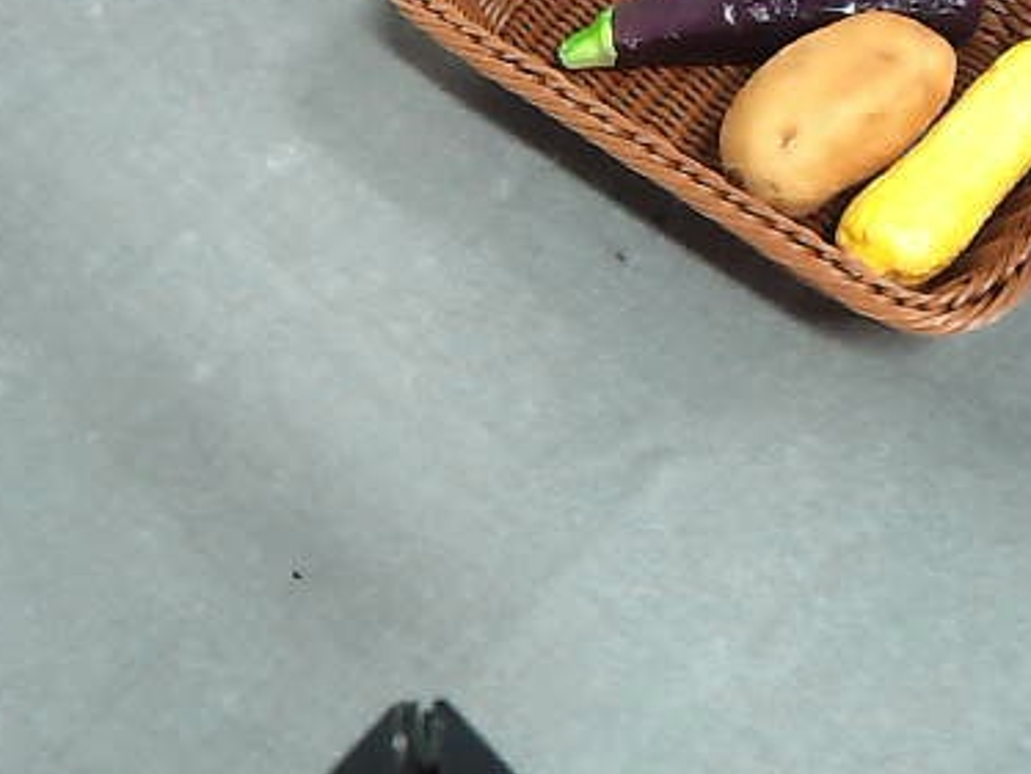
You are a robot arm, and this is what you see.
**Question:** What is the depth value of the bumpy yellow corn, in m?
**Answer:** 0.450

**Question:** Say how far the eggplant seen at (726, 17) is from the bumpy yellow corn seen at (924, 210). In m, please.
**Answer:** 0.129

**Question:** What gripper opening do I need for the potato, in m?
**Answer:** 0.060

